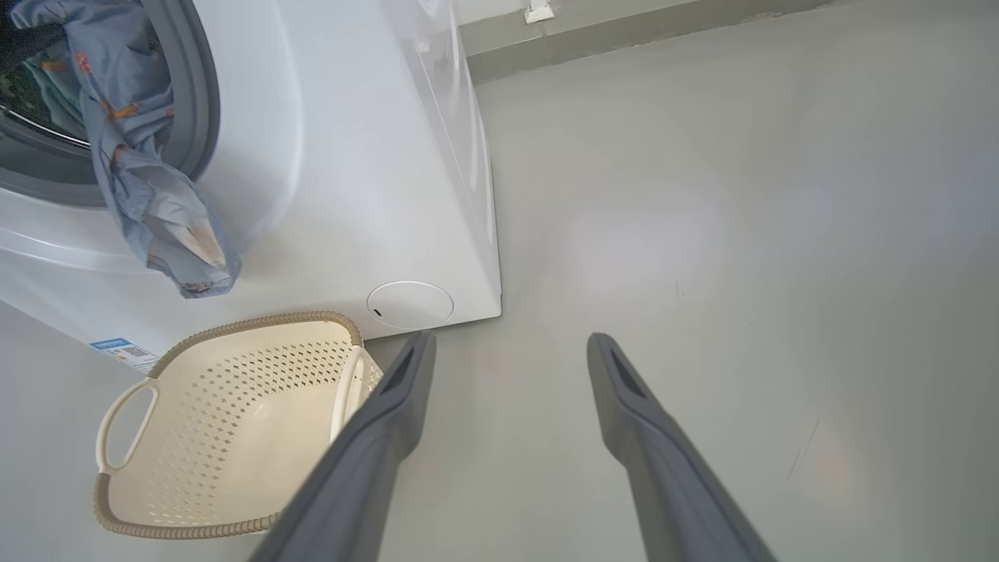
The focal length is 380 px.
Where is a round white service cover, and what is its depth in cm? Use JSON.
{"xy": [410, 305], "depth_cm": 48.0}
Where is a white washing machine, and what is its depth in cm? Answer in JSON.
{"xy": [352, 179], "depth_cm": 32.6}
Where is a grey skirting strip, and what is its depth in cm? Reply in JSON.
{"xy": [624, 36], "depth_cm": 85.1}
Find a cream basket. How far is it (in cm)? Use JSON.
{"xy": [235, 422], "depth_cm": 50.4}
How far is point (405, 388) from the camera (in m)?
0.073
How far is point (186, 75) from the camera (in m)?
0.262
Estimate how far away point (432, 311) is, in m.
0.492
